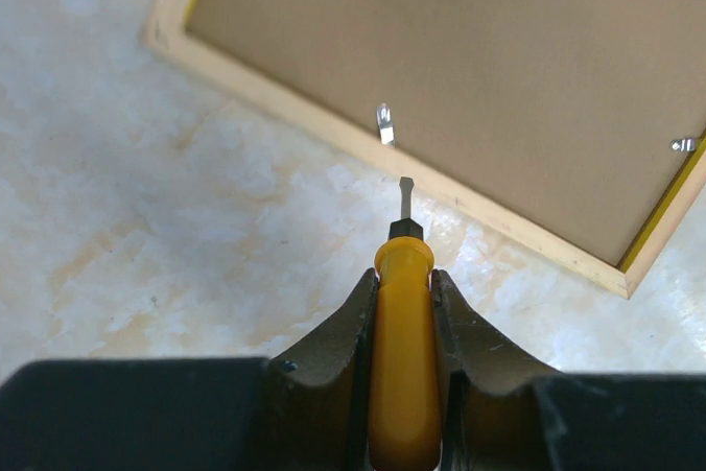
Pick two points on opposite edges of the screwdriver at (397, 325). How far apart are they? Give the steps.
True span: about 1.4 cm
Endpoints: (375, 325), (432, 325)
Span in the image = 432 - 375 = 57 px
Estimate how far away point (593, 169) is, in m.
0.292
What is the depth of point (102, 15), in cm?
24.0
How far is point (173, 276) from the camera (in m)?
0.281
